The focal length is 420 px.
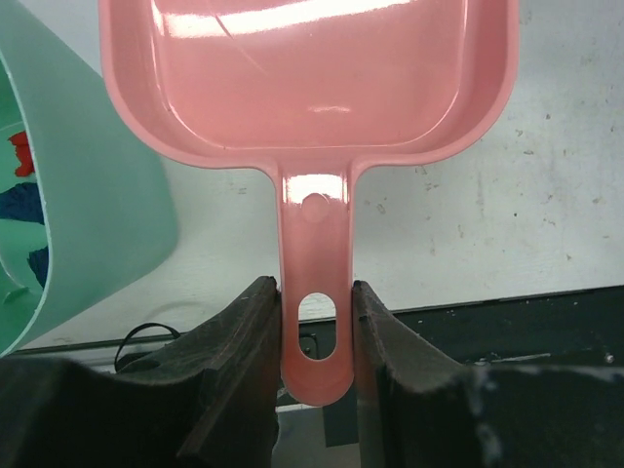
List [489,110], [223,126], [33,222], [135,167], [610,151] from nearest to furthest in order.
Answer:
[489,110] → [223,126] → [135,167] → [33,222] → [610,151]

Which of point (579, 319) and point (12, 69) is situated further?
point (579, 319)

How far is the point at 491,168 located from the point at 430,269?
128mm

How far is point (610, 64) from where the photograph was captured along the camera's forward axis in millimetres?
449

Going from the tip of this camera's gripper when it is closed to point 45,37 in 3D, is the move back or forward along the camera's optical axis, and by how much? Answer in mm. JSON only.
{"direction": "forward", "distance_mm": 84}

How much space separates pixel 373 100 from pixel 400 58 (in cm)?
1.8

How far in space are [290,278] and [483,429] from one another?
0.108 metres

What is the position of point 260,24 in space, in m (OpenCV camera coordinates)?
(-0.018, -0.074, 0.151)

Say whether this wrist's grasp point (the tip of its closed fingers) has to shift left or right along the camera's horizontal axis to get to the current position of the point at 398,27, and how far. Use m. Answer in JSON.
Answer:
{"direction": "right", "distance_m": 0.029}

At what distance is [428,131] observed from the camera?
0.499 ft

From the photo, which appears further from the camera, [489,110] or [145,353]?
[145,353]

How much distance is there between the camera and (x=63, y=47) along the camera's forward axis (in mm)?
265

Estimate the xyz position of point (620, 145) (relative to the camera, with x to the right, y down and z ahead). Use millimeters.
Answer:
(345, -99, 453)

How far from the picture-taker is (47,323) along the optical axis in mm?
186

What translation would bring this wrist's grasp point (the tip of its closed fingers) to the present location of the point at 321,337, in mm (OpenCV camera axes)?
(9, 90, 292)

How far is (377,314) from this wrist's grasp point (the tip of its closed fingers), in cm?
4.7

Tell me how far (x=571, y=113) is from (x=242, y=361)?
498 mm

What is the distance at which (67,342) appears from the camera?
1.407ft

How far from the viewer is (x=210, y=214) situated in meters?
0.432

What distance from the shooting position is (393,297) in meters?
0.447

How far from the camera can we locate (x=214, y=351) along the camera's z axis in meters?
0.082

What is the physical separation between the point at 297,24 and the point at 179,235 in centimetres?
31.8

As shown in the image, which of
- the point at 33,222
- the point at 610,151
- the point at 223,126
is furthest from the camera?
the point at 610,151

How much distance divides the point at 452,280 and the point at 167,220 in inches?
11.72

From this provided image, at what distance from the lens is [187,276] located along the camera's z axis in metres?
0.433

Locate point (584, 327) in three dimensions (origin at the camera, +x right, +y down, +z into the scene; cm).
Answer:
(30.9, 10.5, 45.9)

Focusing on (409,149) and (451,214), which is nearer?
(409,149)
